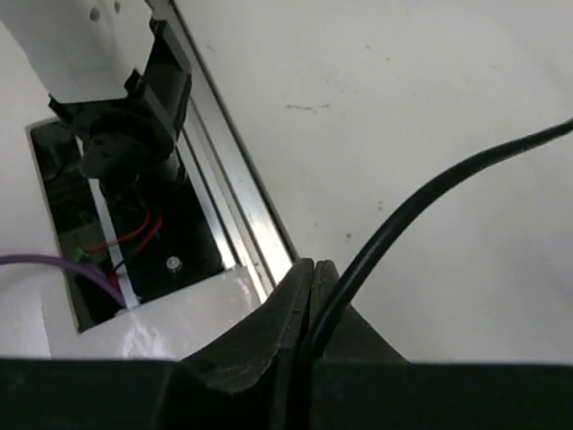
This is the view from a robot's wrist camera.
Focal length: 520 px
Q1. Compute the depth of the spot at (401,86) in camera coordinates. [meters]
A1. 0.503 meters.

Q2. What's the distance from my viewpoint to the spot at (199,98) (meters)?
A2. 0.508 meters.

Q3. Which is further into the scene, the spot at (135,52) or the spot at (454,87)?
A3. The spot at (454,87).

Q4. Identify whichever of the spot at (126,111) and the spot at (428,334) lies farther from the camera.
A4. The spot at (428,334).

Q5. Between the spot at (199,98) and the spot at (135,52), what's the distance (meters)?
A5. 0.196 meters.

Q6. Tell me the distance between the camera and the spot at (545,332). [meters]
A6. 0.383 meters.

